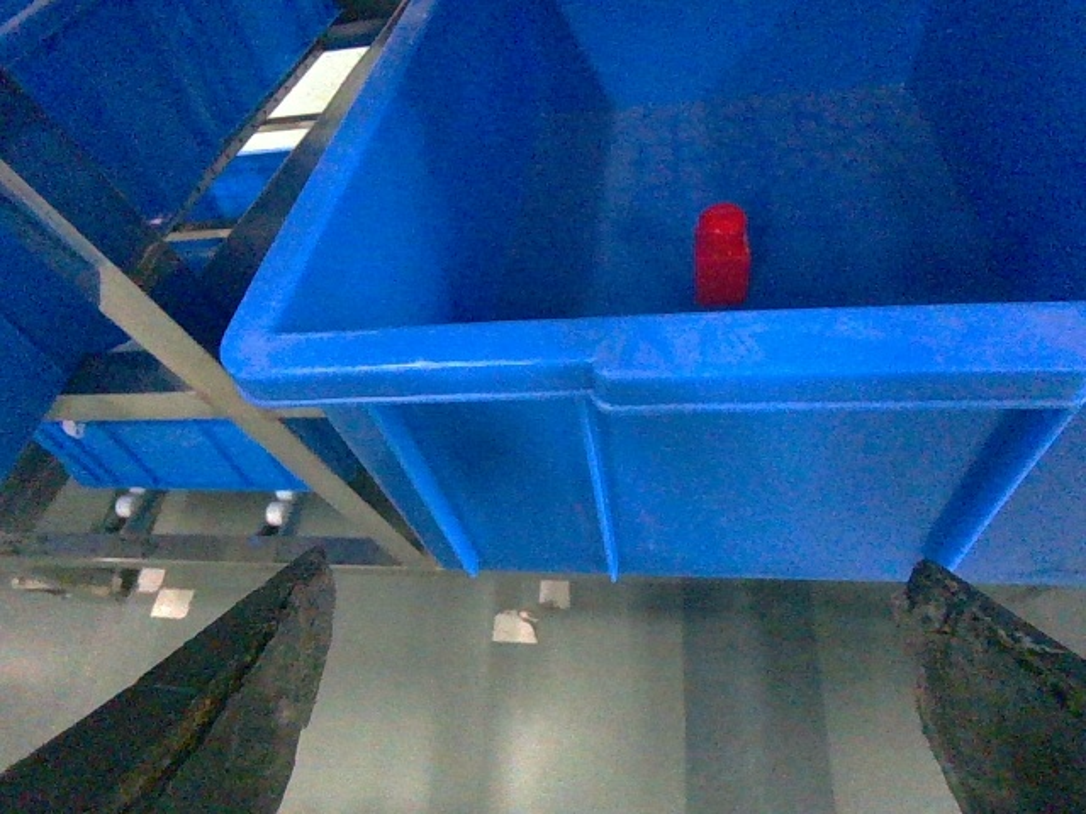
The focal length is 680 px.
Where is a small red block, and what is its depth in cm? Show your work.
Location: (722, 246)
Endpoints: (694, 255), (750, 255)
Size in pixels = 750 − 694 = 56 px
Real size ≈ 3.1 cm
Distance = focal length × real size ÷ size in pixels = 680 × 3.1 ÷ 56 = 37.6 cm
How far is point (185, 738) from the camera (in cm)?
6.6
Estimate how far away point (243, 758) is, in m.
0.074
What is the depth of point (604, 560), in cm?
29.8
